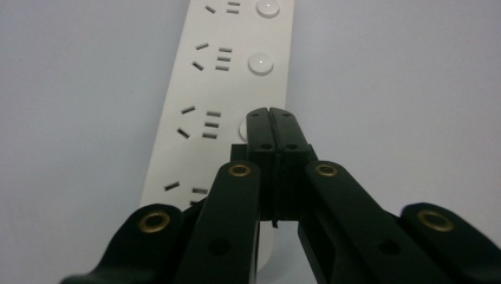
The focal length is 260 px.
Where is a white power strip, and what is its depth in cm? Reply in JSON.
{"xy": [228, 79], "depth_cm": 15.0}
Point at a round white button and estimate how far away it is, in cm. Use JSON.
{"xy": [260, 60], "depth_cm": 15.2}
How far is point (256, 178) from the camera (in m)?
0.073
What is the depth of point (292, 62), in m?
0.193
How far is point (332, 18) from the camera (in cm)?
20.7
